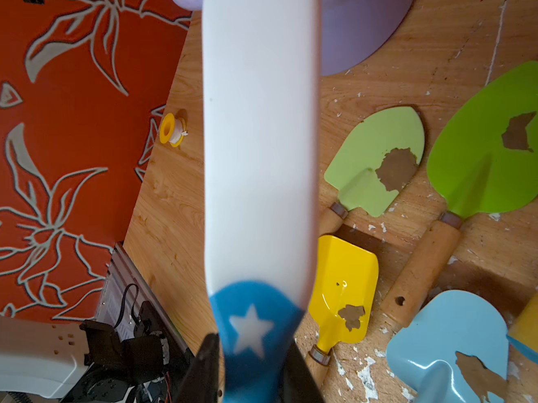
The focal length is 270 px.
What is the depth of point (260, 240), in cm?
7.0
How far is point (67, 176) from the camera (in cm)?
57.9
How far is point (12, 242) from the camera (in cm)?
54.9
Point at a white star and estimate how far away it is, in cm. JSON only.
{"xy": [250, 327], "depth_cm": 7.0}
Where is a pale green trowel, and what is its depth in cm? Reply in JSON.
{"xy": [373, 166], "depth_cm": 27.1}
